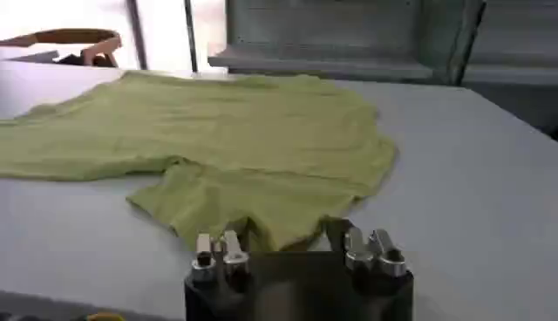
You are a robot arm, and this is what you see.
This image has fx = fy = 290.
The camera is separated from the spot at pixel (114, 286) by 172 mm.
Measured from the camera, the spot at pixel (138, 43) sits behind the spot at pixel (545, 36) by 570 mm.
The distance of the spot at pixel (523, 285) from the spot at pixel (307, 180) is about 168 mm.
